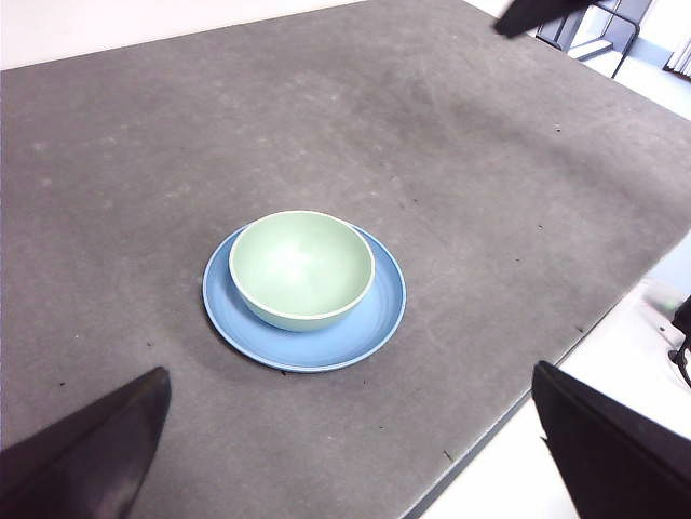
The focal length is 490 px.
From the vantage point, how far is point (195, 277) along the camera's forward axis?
0.51 meters

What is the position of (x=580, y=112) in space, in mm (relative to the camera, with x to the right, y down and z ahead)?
(396, -257, 862)

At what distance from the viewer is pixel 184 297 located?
1.590 ft

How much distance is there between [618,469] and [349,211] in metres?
0.53

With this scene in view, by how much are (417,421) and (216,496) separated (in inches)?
6.87

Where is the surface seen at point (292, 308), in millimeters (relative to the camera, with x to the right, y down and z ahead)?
(-61, 48, 487)

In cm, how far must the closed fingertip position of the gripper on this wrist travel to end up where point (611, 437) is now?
5.7

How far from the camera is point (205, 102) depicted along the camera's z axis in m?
0.72

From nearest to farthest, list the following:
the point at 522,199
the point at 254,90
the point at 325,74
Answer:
the point at 522,199
the point at 254,90
the point at 325,74

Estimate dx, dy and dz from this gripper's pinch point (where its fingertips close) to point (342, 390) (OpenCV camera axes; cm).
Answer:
(-1.1, 8.8, 31.9)

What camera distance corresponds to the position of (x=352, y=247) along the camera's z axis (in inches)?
20.03

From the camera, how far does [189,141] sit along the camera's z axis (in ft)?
2.13

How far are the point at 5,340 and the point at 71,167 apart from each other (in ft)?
0.79

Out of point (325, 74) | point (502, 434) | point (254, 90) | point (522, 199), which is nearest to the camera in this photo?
point (502, 434)

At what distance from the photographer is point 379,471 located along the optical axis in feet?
1.30

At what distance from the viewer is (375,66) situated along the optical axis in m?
0.87

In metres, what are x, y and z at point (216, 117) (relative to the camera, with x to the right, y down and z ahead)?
(-0.194, -0.202, 0.696)

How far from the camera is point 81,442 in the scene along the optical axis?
8.8cm

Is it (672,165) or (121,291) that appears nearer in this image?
(121,291)

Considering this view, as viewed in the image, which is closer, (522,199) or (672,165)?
(522,199)

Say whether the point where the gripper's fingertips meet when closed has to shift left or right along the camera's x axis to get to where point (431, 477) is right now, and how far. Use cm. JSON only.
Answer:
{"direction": "right", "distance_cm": 6.2}

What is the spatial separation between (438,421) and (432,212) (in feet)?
0.91

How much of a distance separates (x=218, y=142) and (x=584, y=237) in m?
0.49

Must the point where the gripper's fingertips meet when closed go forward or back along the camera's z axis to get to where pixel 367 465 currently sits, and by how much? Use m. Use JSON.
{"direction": "forward", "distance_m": 0.277}

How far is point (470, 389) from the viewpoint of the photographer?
1.509 feet

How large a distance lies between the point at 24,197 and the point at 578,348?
0.62 metres
